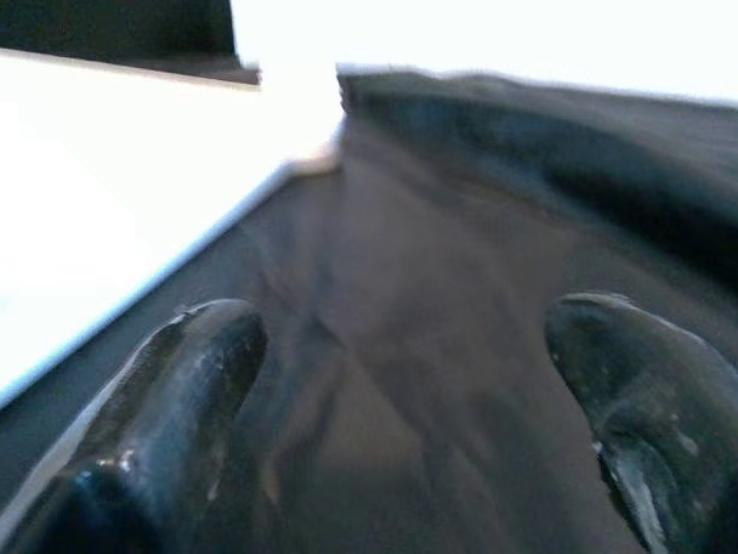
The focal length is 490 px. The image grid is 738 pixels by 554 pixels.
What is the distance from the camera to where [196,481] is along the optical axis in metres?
0.071

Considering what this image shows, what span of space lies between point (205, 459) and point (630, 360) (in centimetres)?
6.6

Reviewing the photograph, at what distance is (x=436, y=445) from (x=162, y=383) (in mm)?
102

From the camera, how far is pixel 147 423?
63mm

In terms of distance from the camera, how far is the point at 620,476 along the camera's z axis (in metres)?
0.076

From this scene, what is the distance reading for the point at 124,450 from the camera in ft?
0.194

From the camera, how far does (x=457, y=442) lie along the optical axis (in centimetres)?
15.0

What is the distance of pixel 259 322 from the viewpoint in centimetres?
10.4

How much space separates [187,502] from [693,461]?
6.7 cm

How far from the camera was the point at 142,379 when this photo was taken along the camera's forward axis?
67 millimetres

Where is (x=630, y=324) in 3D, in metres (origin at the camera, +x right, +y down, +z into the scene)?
(0.042, 0.008, 0.078)

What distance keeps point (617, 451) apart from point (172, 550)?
0.066 m

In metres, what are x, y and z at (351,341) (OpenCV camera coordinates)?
(-0.007, 0.025, 0.187)

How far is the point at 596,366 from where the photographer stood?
0.273 ft

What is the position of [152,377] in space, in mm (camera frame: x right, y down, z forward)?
(-30, 14, 68)

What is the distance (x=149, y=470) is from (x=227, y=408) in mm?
20

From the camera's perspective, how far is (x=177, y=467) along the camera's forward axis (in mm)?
65

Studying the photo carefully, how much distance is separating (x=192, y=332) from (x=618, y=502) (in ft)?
0.356
